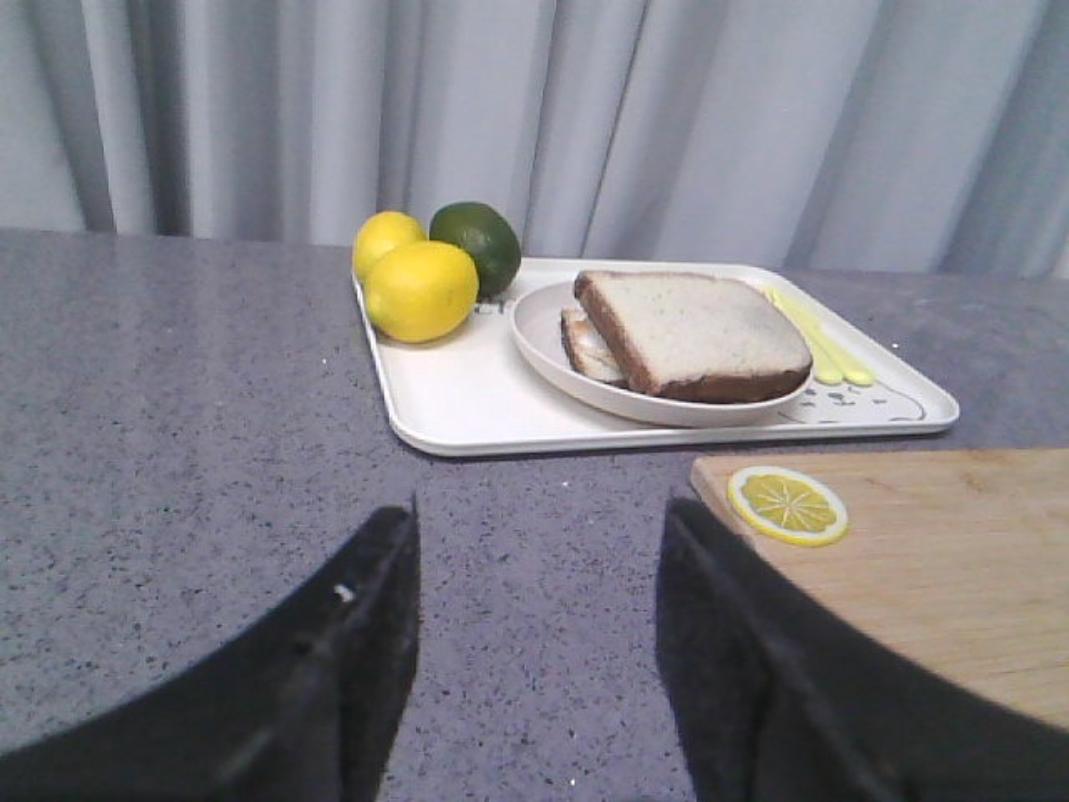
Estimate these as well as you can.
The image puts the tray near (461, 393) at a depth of 19.5 in.
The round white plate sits 23.5 in from the camera.
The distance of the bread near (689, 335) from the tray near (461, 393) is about 5.6 in.
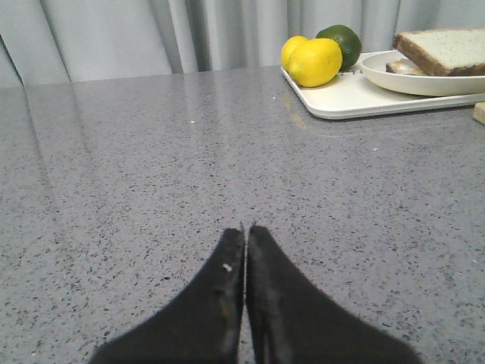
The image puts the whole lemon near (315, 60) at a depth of 19.4 in.
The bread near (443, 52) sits 16.7 in from the camera.
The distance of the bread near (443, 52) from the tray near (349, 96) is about 4.4 in.
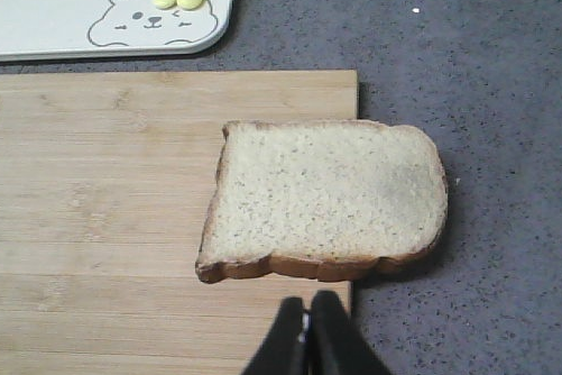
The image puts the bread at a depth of 12.6 in.
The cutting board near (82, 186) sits 14.2 in from the camera.
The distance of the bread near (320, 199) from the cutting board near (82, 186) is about 6.3 in.
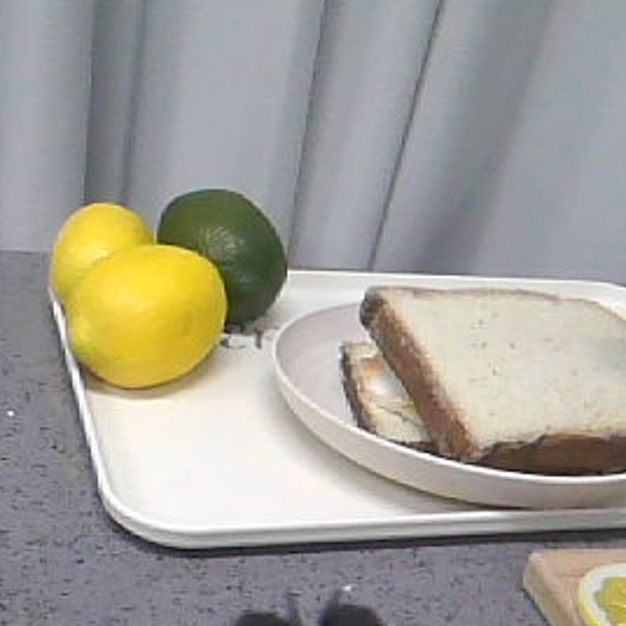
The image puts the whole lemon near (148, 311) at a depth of 20.1 in.
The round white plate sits 23.5 in from the camera.
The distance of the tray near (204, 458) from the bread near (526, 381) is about 5.6 in.
